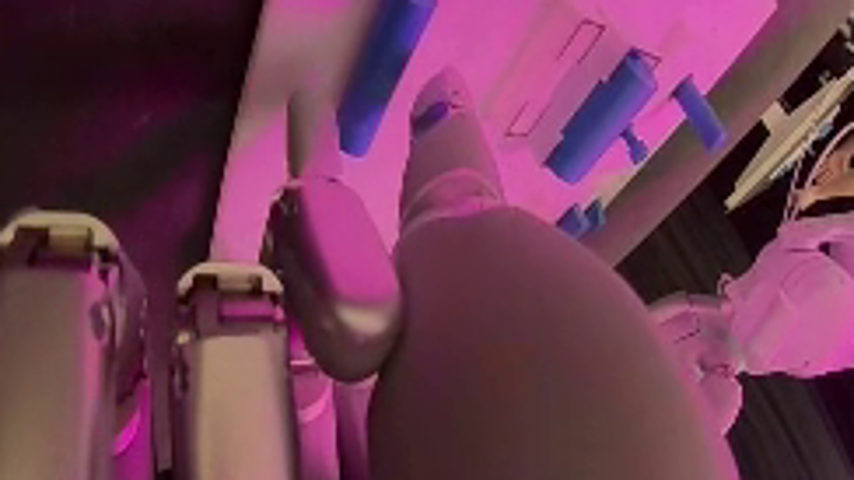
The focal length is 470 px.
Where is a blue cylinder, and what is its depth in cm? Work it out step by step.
Pixel: (607, 110)
Opposite edges: (554, 174), (646, 63)
Apparent size = sqrt((646 - 554)^2 + (174 - 63)^2) = 144 px
True size ≈ 6.2 cm
Distance = focal length * true size / apparent size = 470 * 6.2 / 144 = 20.2 cm
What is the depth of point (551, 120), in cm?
20.9
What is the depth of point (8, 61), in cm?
8.5
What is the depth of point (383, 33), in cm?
12.4
